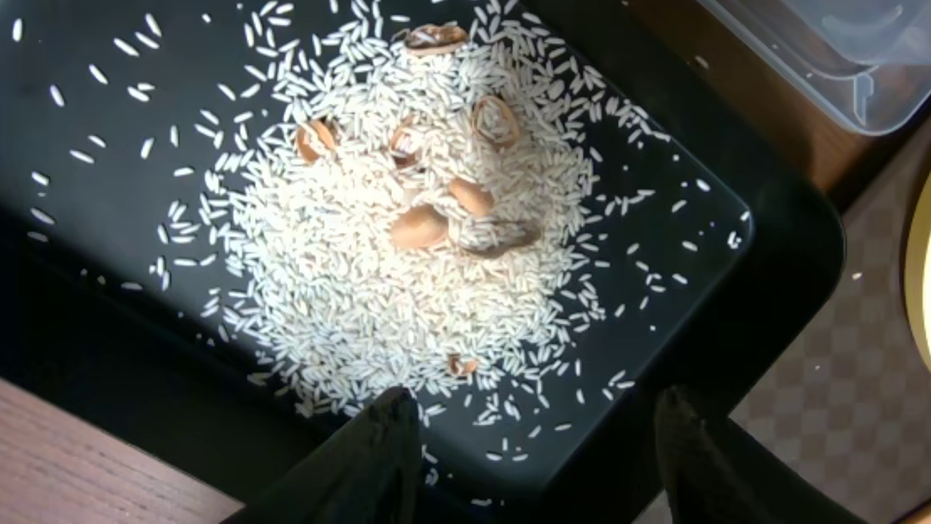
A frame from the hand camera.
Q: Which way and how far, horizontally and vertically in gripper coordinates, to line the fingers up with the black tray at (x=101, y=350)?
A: 135 mm left, then 39 mm down.
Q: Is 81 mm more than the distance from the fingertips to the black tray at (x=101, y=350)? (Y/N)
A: N.
